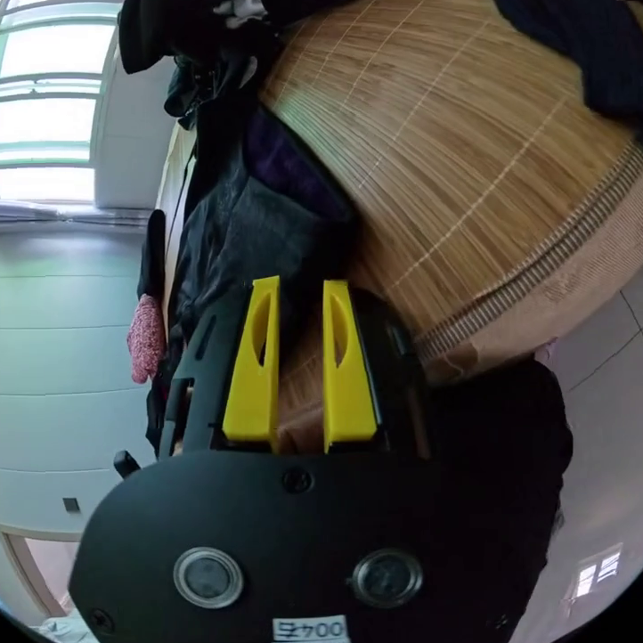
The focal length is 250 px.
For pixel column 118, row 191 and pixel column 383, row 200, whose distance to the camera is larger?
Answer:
Pixel column 118, row 191.
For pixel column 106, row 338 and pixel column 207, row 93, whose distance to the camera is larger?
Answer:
Pixel column 106, row 338.
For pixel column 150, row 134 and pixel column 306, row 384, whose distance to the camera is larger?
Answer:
Pixel column 150, row 134.
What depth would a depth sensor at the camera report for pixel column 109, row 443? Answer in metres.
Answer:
1.3 m.
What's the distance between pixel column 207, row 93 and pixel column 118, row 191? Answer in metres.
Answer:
2.3 m.
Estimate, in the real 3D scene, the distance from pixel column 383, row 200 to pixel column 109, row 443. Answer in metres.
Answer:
2.2 m.
